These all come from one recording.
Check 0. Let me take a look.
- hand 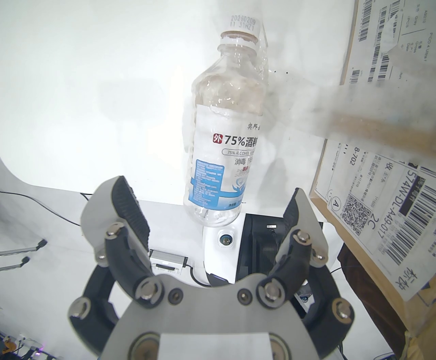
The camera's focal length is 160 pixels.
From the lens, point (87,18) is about 0.140 m away.
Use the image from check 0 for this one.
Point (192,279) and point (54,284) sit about 1.364 m from each other.
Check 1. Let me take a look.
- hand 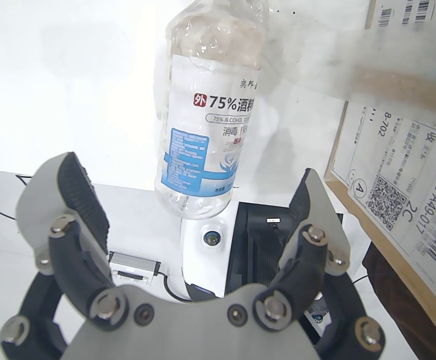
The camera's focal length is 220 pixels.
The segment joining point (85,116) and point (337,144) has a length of 0.241 m.
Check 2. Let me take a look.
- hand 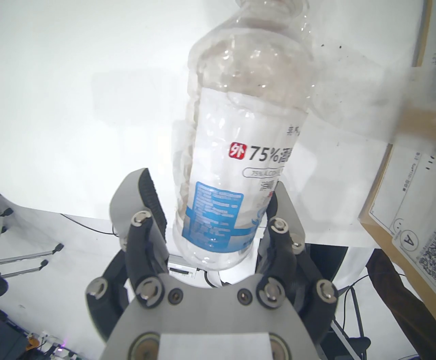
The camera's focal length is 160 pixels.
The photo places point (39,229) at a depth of 1.242 m.
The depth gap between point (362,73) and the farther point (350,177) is 0.038 m.
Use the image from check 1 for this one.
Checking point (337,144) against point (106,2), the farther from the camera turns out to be point (337,144).
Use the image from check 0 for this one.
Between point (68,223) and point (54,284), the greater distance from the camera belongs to point (54,284).
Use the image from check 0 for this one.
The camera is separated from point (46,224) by 1.158 m.
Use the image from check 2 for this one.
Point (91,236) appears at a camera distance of 1.189 m.
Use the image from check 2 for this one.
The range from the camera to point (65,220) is 1.160 m.
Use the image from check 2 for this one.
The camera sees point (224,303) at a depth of 0.058 m.
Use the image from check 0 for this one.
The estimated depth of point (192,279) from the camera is 1.217 m.
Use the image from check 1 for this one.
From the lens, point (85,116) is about 0.187 m away.
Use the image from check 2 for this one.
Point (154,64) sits 0.114 m from the camera.
